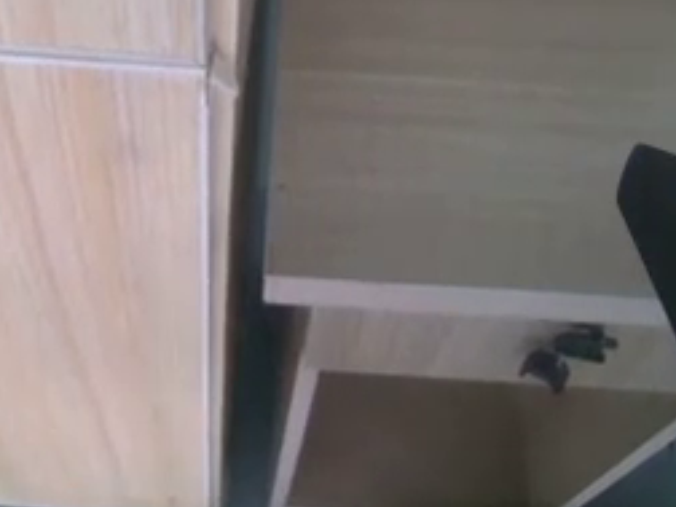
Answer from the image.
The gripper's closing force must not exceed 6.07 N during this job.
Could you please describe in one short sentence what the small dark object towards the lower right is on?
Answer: It is on the pale wooden strip just beneath the front edge of the flat wooden top.
How far away from the viewer does the point at (543,124) sit, in millimeters?
Answer: 513 mm
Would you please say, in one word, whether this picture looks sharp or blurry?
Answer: Blurry
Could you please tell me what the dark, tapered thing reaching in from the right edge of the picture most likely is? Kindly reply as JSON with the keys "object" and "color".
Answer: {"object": "gripper finger", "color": "black"}
ok so pixel (119,293) and pixel (253,452), which one is further away from the camera in this shot
Answer: pixel (253,452)
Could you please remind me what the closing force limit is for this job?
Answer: 6.07 N
